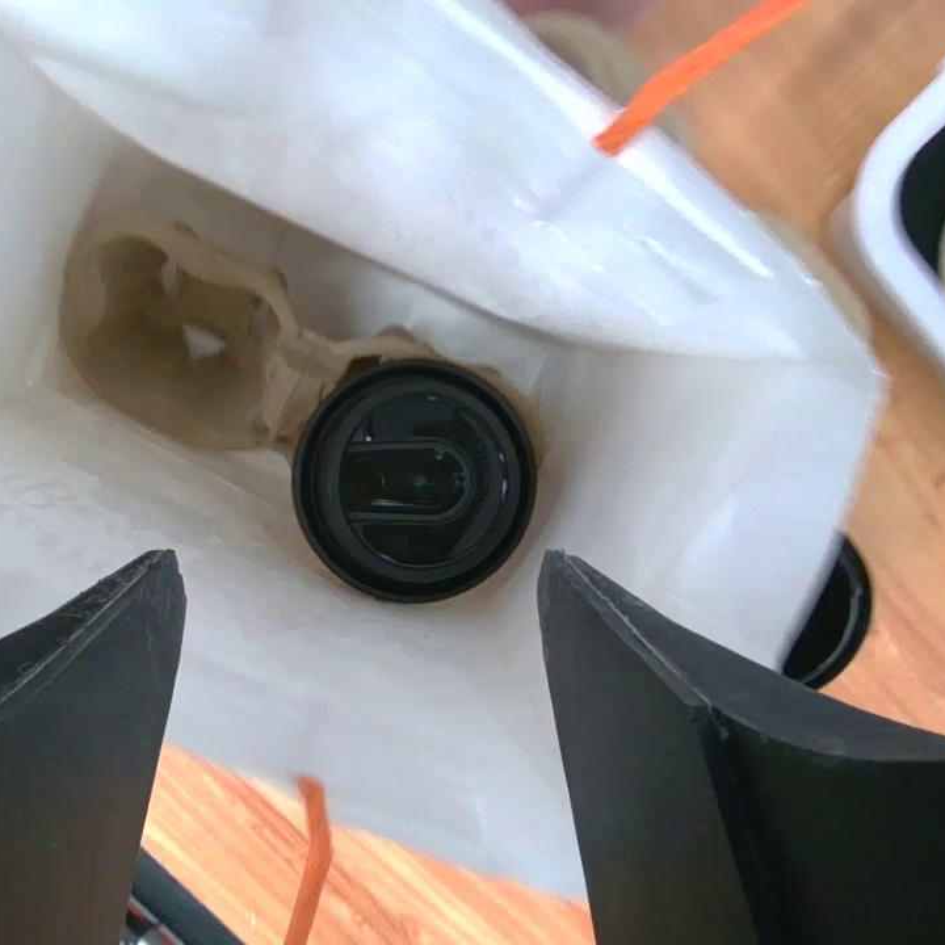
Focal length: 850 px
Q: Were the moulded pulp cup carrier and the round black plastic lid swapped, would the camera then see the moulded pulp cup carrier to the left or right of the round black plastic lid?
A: right
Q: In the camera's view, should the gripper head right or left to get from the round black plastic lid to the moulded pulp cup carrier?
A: left
